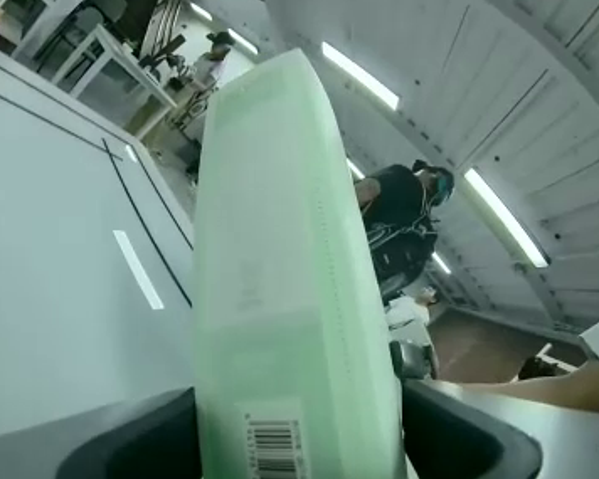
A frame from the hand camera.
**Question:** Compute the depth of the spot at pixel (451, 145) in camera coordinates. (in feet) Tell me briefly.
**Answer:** The depth of the spot at pixel (451, 145) is 8.9 feet.

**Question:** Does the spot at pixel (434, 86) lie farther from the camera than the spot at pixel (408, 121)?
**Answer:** no

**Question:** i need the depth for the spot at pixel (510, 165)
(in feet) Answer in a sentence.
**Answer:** The spot at pixel (510, 165) has a depth from the camera of 6.8 feet.

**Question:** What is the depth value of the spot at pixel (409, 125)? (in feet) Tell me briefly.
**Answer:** The spot at pixel (409, 125) sits 10.3 feet from the camera.

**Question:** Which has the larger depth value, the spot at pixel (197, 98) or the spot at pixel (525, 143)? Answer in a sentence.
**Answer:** From the camera's viewpoint, the farther of the spot at pixel (197, 98) and the spot at pixel (525, 143) is the spot at pixel (197, 98).

